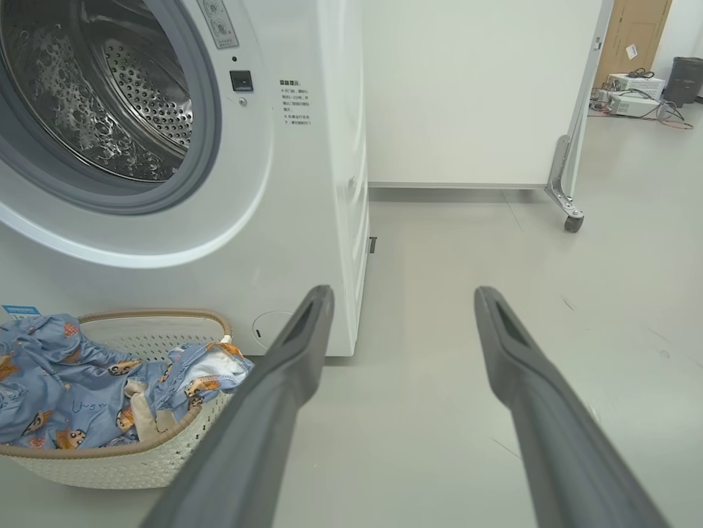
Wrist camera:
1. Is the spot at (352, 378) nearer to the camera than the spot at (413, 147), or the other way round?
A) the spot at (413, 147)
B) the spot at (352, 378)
B
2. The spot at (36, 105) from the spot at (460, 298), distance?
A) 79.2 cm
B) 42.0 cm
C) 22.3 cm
A
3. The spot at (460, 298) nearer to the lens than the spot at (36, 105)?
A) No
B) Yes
A
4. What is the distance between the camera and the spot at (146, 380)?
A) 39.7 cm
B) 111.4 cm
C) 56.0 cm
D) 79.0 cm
C
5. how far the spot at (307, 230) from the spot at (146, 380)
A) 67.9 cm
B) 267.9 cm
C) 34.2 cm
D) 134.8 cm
C
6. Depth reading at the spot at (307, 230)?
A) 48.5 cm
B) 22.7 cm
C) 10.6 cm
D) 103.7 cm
A
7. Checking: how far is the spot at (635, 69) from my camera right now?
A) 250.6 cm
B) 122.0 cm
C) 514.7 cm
A
